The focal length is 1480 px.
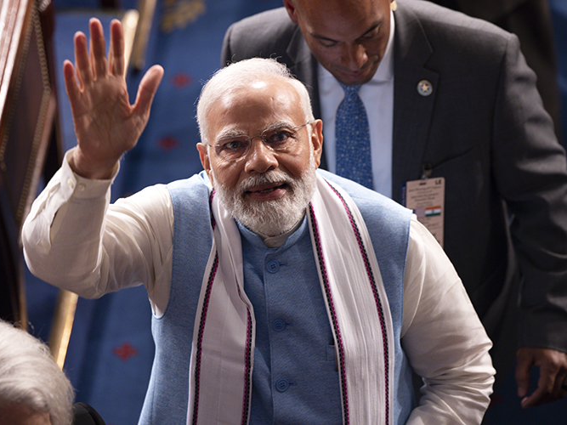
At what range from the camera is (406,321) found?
3339 millimetres

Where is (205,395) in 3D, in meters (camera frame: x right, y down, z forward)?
(-0.17, 0.40, 3.23)

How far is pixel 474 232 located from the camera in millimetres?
4366

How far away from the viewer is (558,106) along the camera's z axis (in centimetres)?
585

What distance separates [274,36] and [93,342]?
212cm

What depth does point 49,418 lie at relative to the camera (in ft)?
9.17

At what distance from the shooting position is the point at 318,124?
139 inches

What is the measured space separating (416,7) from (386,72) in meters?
0.23

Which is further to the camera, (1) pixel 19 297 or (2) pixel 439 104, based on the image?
(1) pixel 19 297

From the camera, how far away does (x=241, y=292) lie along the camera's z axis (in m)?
3.23

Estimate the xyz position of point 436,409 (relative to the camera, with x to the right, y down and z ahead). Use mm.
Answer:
(352, 452, 3408)

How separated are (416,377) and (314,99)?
0.85 metres

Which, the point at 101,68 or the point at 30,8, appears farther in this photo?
the point at 30,8

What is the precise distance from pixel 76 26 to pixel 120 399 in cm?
317

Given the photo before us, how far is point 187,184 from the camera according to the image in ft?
11.4

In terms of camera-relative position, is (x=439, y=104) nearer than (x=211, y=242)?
No

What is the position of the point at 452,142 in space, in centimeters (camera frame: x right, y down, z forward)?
(48, -20, 417)

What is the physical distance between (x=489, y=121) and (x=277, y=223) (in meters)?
1.17

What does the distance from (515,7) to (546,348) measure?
2.08m

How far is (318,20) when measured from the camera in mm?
3720

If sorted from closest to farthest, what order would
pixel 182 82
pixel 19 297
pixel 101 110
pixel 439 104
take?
pixel 101 110, pixel 439 104, pixel 19 297, pixel 182 82

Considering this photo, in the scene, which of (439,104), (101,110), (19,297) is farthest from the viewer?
(19,297)

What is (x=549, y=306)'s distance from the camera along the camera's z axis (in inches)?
163
